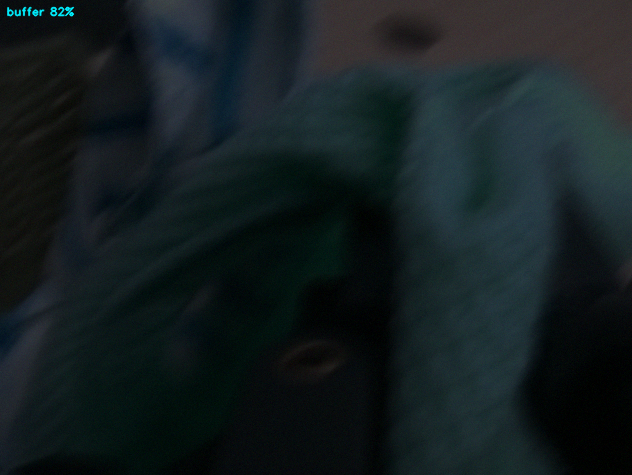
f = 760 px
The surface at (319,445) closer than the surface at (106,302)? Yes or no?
yes

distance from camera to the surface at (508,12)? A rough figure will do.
Roughly 63 cm from the viewpoint.

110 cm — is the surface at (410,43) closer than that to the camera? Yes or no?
yes

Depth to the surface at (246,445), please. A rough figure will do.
The surface at (246,445) sits about 6 cm away.

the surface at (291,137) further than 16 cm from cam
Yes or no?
no

